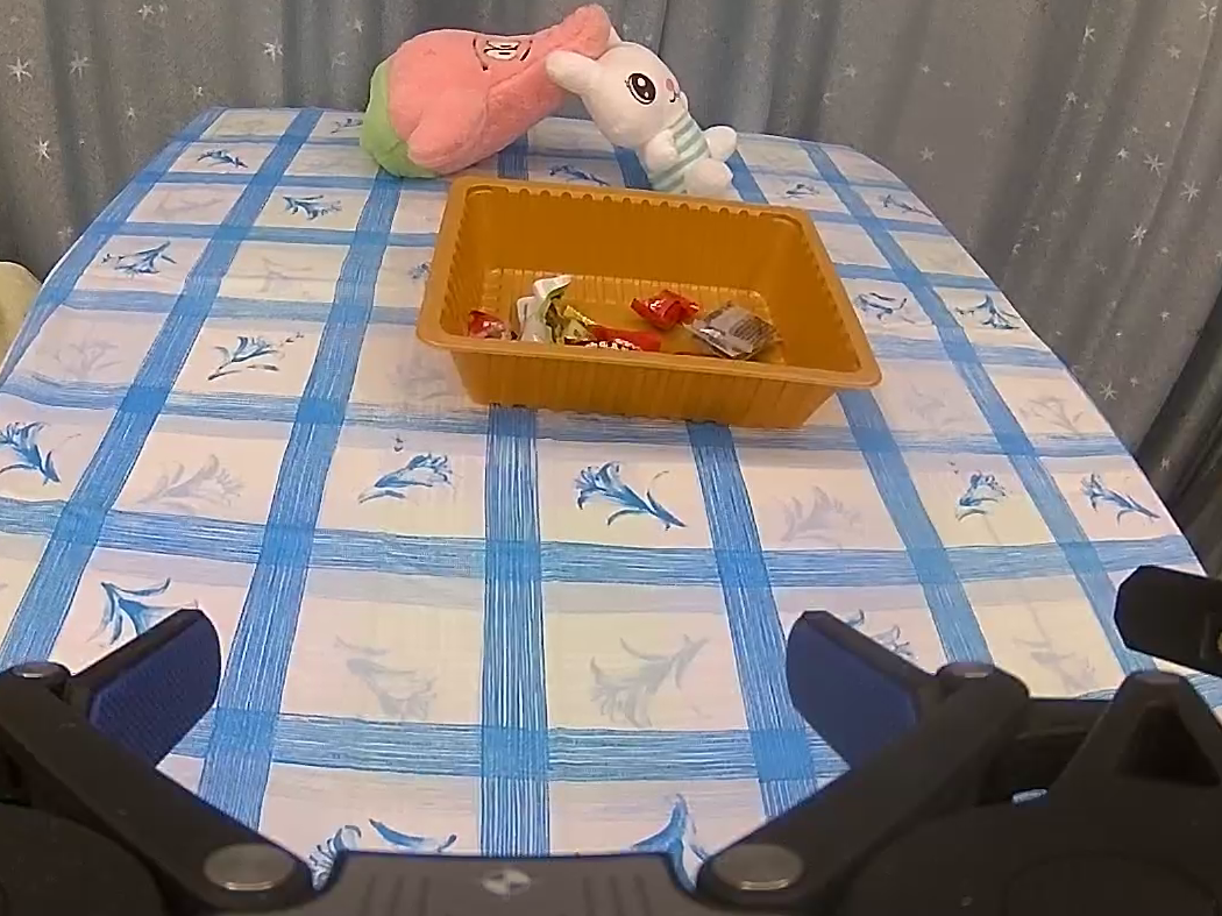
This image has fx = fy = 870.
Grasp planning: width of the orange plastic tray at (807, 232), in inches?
10.8
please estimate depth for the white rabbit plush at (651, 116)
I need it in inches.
28.3
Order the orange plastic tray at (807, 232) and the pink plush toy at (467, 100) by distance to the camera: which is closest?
orange plastic tray
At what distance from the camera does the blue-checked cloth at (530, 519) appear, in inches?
18.1
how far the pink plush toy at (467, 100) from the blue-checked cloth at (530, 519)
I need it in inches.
16.5
